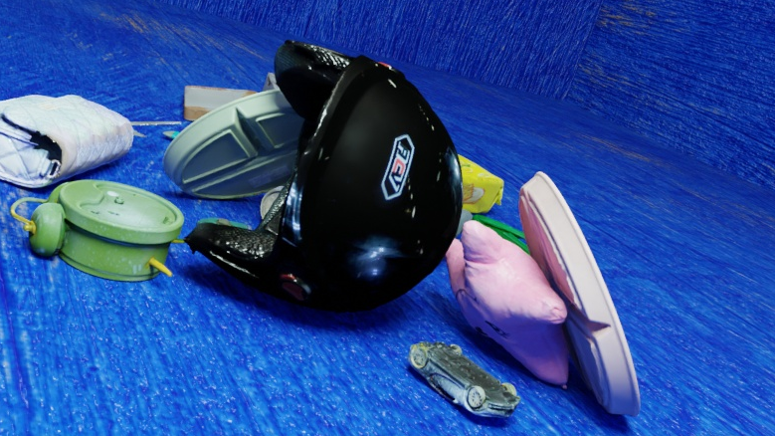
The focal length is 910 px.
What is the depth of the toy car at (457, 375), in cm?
76.7
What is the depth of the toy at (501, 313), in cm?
85.4
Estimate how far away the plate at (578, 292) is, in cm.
83.3
